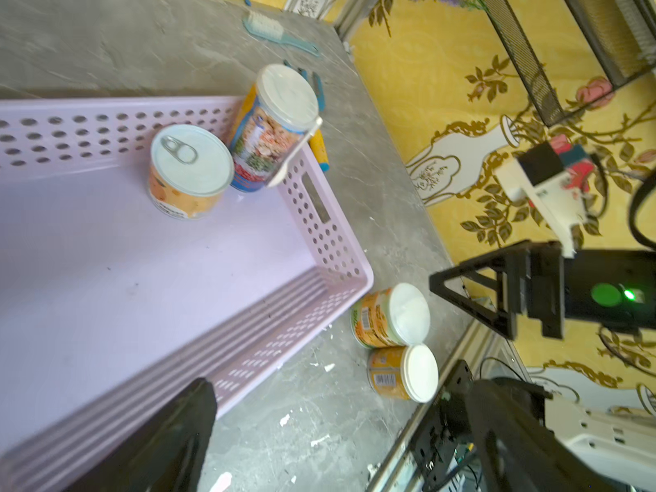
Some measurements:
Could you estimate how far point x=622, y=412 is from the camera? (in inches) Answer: It's 21.5 inches away.
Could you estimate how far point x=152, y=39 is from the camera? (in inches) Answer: It's 14.4 inches away.
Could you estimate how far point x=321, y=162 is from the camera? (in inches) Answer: It's 17.5 inches away.
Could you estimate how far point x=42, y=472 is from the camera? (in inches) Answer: It's 8.2 inches away.
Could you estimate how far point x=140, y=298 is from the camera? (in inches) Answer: It's 10.7 inches away.
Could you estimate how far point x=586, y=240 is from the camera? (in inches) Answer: It's 19.8 inches away.
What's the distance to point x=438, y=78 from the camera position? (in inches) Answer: Looks like 23.4 inches.
